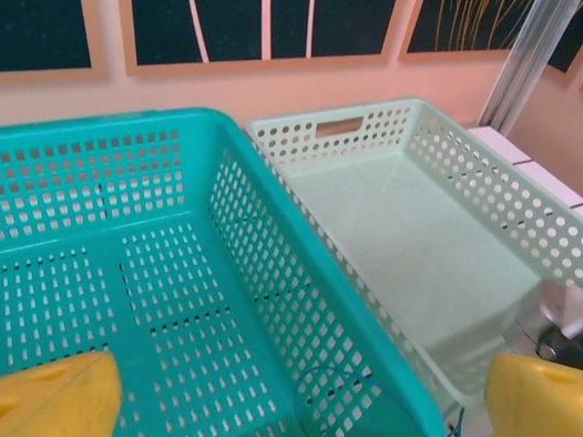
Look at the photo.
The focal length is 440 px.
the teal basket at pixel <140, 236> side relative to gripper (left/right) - Left
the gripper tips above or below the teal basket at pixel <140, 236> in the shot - Below
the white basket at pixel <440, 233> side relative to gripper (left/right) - Right
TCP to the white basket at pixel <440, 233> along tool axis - 36.4 cm
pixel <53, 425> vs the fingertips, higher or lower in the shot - Lower
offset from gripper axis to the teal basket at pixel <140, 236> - 15.3 cm to the left, then 13.3 cm down
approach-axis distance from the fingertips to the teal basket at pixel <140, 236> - 29.6 cm
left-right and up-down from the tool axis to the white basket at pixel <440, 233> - 15.8 cm to the right, then 16.6 cm down
